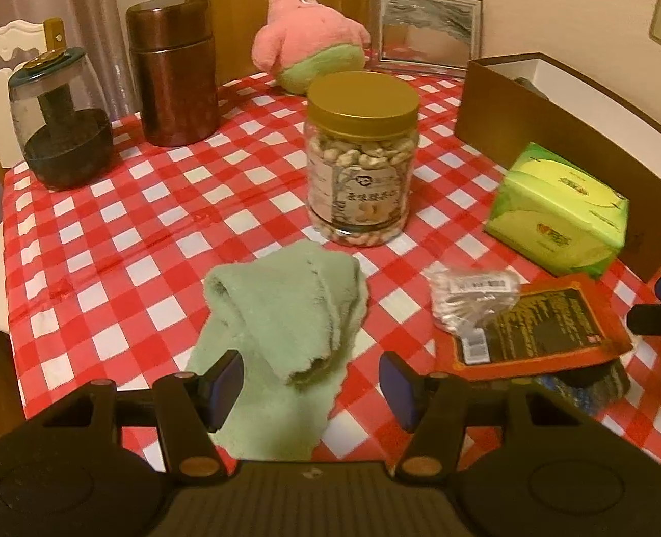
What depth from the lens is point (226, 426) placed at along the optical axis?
234 millimetres

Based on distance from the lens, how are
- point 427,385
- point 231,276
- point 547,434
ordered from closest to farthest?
1. point 547,434
2. point 427,385
3. point 231,276

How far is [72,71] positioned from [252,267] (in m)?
0.33

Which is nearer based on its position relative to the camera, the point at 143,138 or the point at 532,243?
the point at 532,243

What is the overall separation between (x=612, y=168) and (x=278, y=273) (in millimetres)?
373

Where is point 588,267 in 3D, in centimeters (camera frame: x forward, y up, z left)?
(30.0, 0.0, -24.6)

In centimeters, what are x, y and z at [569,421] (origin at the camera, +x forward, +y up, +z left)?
(7.0, -3.5, -5.6)

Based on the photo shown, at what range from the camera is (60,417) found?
6.7 cm

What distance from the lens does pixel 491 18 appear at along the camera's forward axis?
581 mm

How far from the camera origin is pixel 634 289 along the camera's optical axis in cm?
33.4

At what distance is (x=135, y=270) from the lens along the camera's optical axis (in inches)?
12.53

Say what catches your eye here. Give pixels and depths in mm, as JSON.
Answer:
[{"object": "nut jar", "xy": [362, 157], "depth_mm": 284}, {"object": "tissue pack", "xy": [558, 208], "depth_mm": 294}, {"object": "crumpled green cloth", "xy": [286, 310], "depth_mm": 238}, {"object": "plush toy", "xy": [306, 30], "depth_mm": 474}, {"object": "box", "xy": [576, 132], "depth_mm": 343}]

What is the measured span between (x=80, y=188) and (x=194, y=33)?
23.8 centimetres

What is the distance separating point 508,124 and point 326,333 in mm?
365

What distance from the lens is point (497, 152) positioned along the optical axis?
0.46m

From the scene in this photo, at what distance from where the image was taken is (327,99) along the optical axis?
0.28 m

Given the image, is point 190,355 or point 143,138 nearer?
point 190,355

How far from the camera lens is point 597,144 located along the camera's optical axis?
0.33 metres
